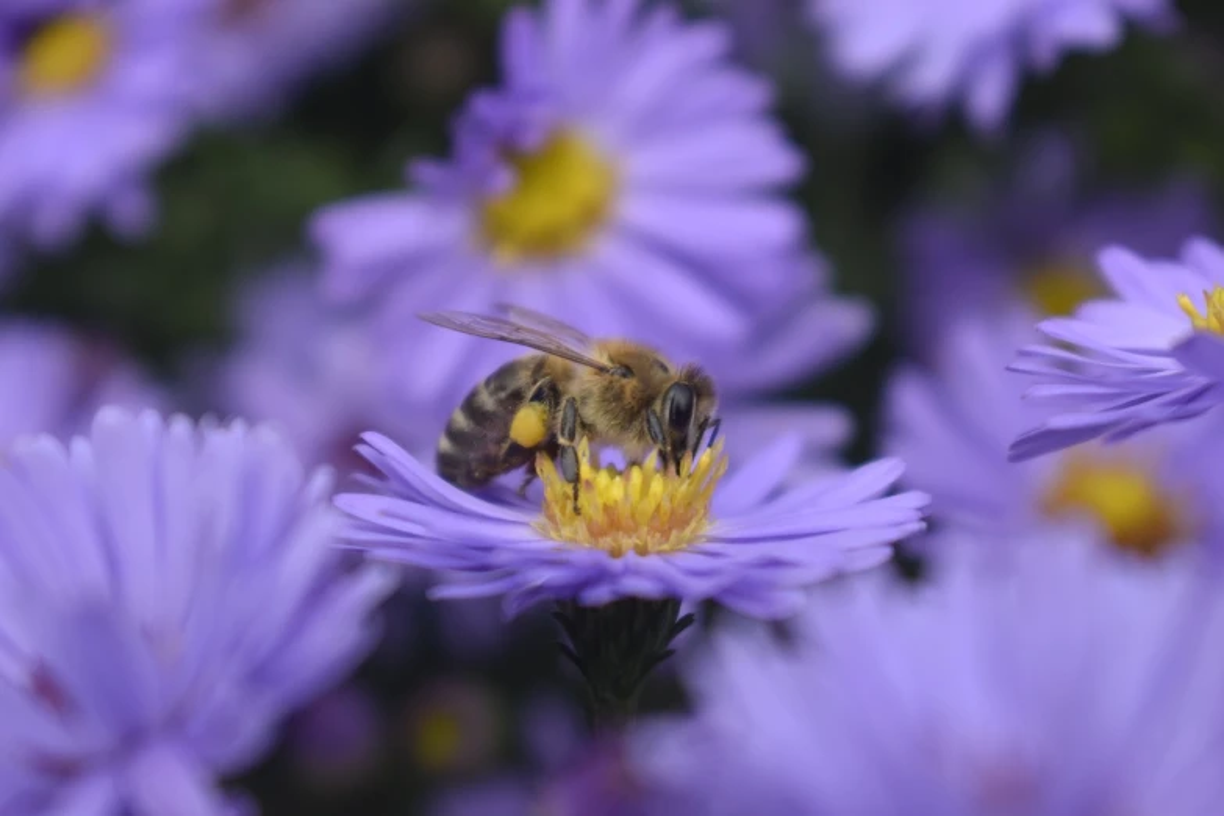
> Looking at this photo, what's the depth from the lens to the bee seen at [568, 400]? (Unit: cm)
13.7
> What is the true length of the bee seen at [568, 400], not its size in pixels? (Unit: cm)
1.3
